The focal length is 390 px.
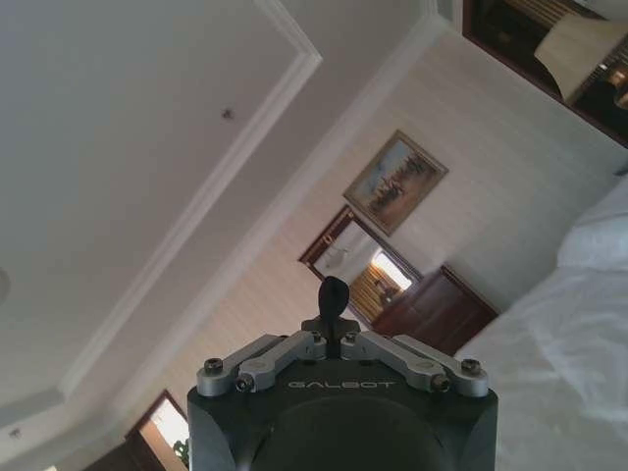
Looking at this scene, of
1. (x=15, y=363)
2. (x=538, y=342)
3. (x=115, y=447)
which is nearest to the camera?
(x=538, y=342)

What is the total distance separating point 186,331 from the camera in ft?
14.067

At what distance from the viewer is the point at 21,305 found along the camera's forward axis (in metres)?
2.505

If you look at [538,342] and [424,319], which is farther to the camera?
[424,319]

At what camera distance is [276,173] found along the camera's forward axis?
352.2cm

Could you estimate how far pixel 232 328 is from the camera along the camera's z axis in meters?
4.201

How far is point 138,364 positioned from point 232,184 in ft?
8.391

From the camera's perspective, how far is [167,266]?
3.251m

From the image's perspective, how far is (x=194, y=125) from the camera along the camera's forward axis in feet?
8.224

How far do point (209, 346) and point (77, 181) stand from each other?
2667 mm

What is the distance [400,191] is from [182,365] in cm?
313.6

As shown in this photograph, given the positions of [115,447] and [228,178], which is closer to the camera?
[228,178]

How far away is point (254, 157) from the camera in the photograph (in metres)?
3.080

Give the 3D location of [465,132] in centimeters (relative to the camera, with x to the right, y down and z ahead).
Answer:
(136.6, -93.3, 335.3)

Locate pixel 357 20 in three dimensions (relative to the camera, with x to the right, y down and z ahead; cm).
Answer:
(35.0, -160.5, 278.9)

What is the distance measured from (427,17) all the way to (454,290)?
95.95 inches

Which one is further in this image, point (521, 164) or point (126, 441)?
point (126, 441)

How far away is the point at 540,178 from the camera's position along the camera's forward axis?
10.299 feet

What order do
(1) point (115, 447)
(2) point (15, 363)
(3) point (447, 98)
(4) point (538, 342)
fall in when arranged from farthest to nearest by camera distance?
1. (1) point (115, 447)
2. (3) point (447, 98)
3. (2) point (15, 363)
4. (4) point (538, 342)

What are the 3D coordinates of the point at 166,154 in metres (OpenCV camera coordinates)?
(-0.936, -0.553, 2.500)

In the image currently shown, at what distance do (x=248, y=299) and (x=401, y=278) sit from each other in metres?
1.644

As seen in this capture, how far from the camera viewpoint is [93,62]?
5.736ft

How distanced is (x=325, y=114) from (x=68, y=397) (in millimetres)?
3578
